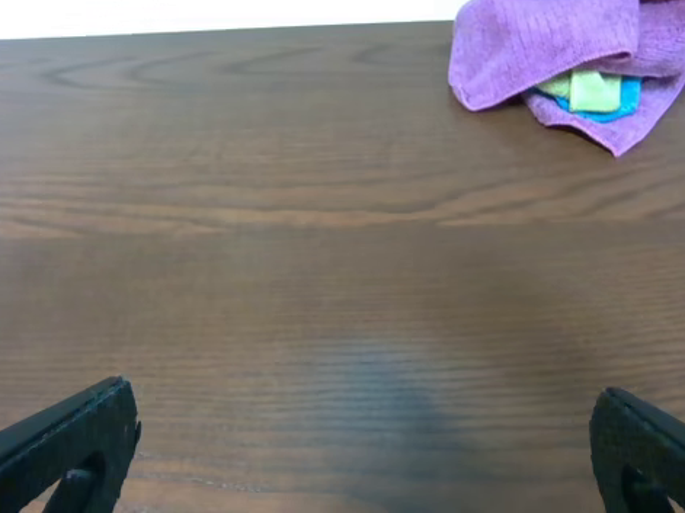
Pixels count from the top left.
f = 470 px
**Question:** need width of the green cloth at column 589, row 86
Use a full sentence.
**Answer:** A grasp on the green cloth at column 589, row 86 requires a jaw opening of about 0.031 metres.

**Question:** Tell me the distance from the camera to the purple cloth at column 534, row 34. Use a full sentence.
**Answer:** The purple cloth at column 534, row 34 is at a depth of 0.381 metres.

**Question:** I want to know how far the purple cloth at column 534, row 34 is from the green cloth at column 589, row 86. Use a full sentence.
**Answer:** The direct distance between the purple cloth at column 534, row 34 and the green cloth at column 589, row 86 works out to 0.062 metres.

